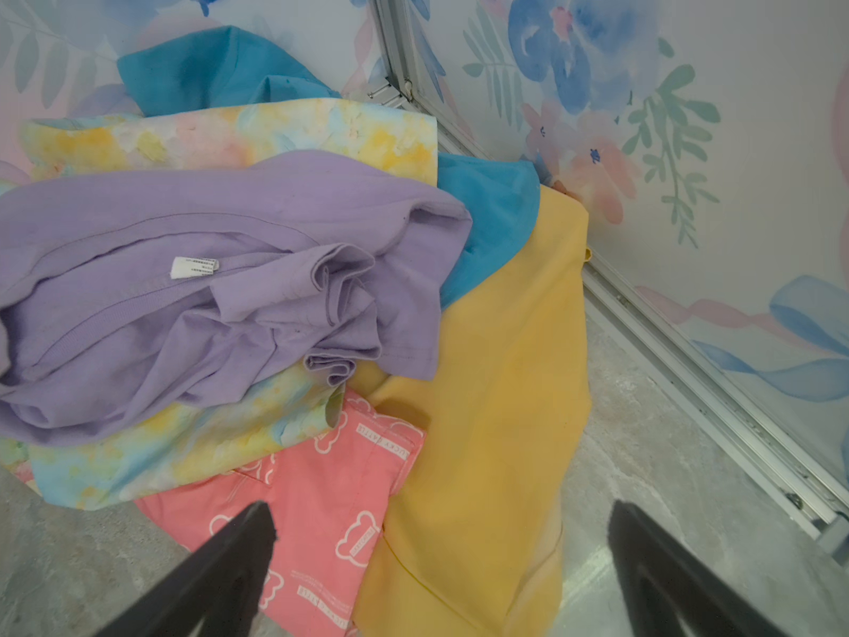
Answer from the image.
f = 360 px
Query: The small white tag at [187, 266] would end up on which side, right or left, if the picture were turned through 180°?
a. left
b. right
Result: b
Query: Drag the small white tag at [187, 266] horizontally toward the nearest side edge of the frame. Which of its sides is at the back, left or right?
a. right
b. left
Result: a
